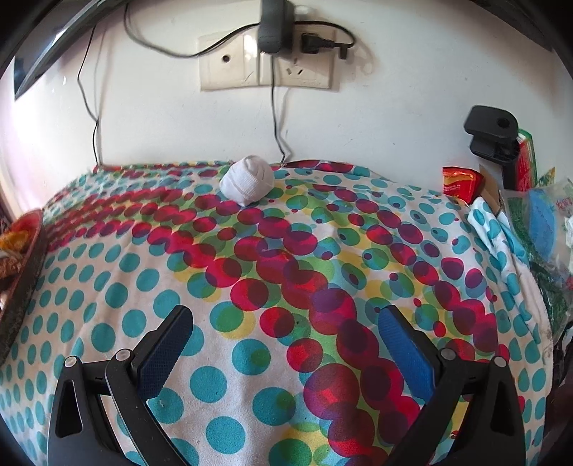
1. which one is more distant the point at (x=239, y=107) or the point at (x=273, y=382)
The point at (x=239, y=107)
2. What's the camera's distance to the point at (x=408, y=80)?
7.2 inches
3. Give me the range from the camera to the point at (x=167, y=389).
4.0 inches
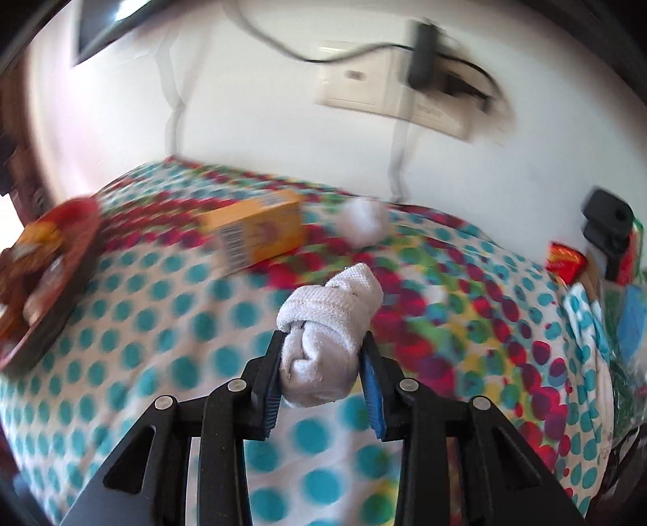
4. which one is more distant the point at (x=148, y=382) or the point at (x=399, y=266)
The point at (x=399, y=266)
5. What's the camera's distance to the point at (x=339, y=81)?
8.5 inches
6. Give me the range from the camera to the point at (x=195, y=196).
11.9 inches
